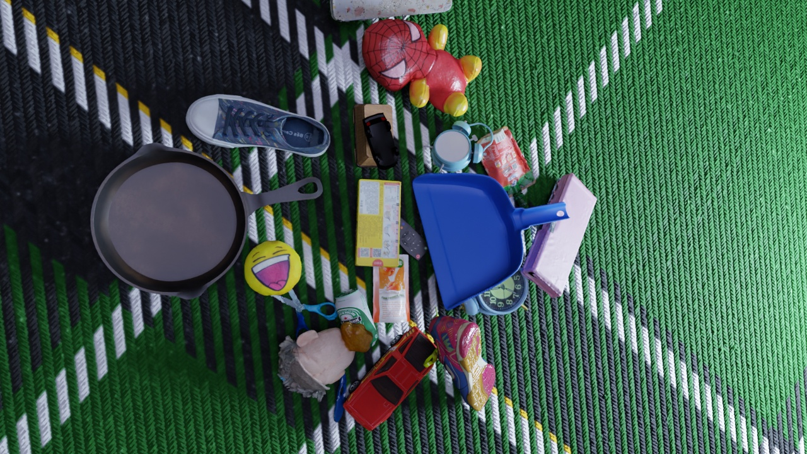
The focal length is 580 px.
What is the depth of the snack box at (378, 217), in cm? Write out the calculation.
Opposite edges: (380, 180), (376, 266)
Actual size across the line of sight ~ 15.1 cm
Apparent size = sqrt((380 - 376)**2 + (266 - 180)**2) = 86 px
Distance = focal length * actual size / apparent size = 580 * 15.1 / 86 = 101.8 cm
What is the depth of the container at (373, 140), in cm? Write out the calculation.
Opposite edges: (377, 104), (379, 169)
Actual size across the line of sight ~ 11.3 cm
Apparent size = sqrt((379 - 377)**2 + (169 - 104)**2) = 65 px
Distance = focal length * actual size / apparent size = 580 * 11.3 / 65 = 100.8 cm
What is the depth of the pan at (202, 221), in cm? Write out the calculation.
Opposite edges: (129, 158), (317, 198)
Actual size across the line of sight ~ 31.2 cm
Apparent size = sqrt((317 - 129)**2 + (198 - 158)**2) = 192 px
Distance = focal length * actual size / apparent size = 580 * 31.2 / 192 = 94.2 cm
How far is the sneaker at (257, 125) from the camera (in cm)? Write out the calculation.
Opposite edges: (186, 116), (329, 133)
Actual size across the line of sight ~ 23.5 cm
Apparent size = sqrt((329 - 186)**2 + (133 - 116)**2) = 144 px
Distance = focal length * actual size / apparent size = 580 * 23.5 / 144 = 94.7 cm
